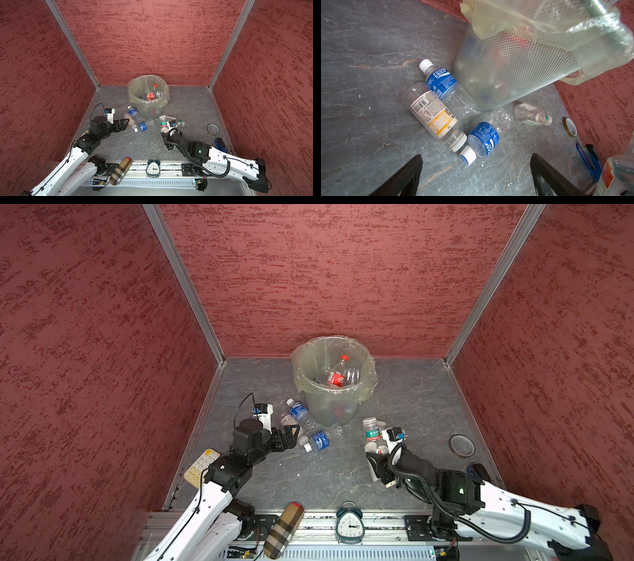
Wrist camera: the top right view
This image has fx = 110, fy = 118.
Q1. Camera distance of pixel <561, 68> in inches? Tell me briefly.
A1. Estimated at 6.5 inches.

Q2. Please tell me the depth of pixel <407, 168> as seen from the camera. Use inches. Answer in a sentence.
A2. The depth is 3.0 inches.

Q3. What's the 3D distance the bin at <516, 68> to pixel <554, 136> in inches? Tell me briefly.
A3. 17.7 inches

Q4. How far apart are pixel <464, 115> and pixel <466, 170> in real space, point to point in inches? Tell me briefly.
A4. Around 4.7 inches, point to point.

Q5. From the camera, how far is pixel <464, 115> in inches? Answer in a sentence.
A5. It's 9.8 inches away.

